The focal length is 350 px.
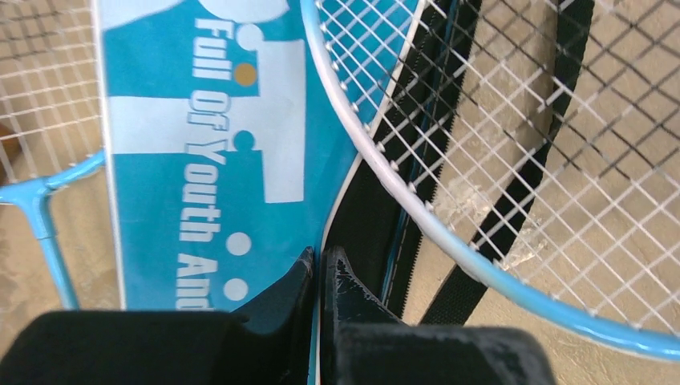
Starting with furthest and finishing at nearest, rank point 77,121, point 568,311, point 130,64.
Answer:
point 77,121
point 130,64
point 568,311

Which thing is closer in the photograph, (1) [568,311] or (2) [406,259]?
(1) [568,311]

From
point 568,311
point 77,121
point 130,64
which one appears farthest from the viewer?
point 77,121

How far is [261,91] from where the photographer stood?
0.528 ft

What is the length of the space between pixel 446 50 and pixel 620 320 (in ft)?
0.528

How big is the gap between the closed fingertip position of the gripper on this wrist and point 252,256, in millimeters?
38

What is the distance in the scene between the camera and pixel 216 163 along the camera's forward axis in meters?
0.159

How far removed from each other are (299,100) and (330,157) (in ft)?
0.100

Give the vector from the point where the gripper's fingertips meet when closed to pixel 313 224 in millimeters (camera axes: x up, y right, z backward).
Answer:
(12, -7, -14)

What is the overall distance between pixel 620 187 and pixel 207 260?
202 millimetres

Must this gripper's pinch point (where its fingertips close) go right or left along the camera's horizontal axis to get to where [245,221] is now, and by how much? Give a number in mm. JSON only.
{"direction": "left", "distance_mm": 38}

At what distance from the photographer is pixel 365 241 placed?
0.177 metres

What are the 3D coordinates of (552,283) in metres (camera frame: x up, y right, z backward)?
(-0.045, 0.106, -0.175)

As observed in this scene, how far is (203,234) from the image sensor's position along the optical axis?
0.521 ft

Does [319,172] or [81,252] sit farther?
[81,252]

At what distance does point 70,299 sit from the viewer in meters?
0.184

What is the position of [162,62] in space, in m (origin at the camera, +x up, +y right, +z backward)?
(0.062, -0.085, -0.159)

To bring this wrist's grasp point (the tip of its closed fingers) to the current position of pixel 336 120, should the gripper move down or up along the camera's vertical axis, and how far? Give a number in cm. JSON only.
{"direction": "up", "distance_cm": 6.0}

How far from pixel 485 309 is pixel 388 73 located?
0.130 metres

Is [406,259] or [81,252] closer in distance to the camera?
[406,259]

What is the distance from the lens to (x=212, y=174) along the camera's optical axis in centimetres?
15.9

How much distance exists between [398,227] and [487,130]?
0.067 meters

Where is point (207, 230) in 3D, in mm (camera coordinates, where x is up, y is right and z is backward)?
(-16, -64, -159)

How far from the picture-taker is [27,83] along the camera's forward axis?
20.2cm

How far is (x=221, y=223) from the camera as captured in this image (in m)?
0.159

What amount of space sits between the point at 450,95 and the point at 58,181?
0.677 ft

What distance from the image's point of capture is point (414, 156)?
0.171 meters
